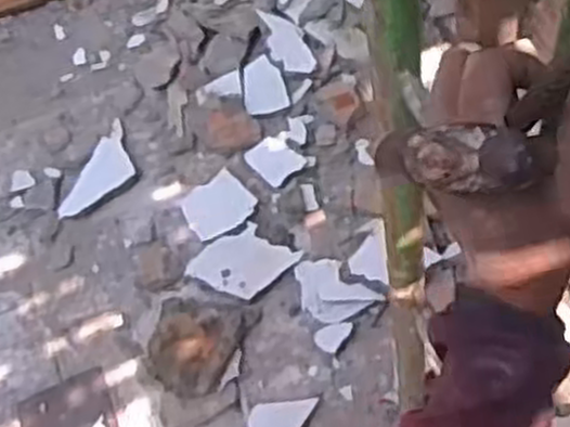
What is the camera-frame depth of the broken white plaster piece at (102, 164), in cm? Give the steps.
Edge pixels: (120, 121), (59, 219)
Real span parallel to the image plane ~ 22.6 cm
Apparent span = sqrt((120 - 59)**2 + (219 - 121)**2) = 115 px
Focal length ~ 870 px
Depth = focal length * real span / apparent span = 870 * 22.6 / 115 = 171.0 cm
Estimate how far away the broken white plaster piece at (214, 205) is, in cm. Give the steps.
Edge pixels: (189, 228), (248, 189)
Real span parallel to the image plane ~ 13.5 cm
Apparent span = sqrt((248 - 189)**2 + (228 - 189)**2) = 71 px
Depth = focal length * real span / apparent span = 870 * 13.5 / 71 = 165.4 cm
